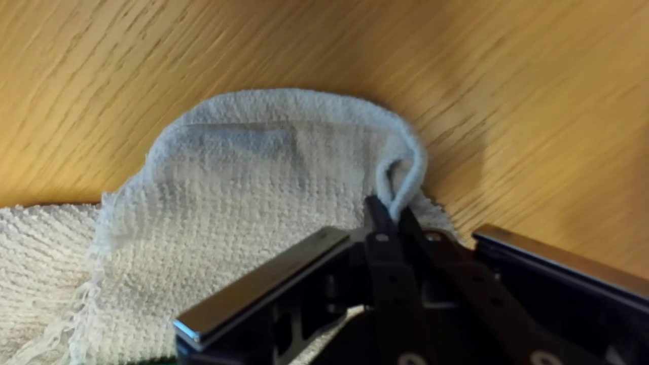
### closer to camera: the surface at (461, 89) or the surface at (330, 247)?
the surface at (330, 247)

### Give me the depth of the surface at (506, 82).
15.1 cm from the camera.

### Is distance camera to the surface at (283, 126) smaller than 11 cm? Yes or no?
no

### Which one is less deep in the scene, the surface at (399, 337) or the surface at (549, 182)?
I'd say the surface at (399, 337).

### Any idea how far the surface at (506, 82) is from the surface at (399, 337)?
About 12.1 cm.

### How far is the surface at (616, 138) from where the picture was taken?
Roughly 15.5 cm.

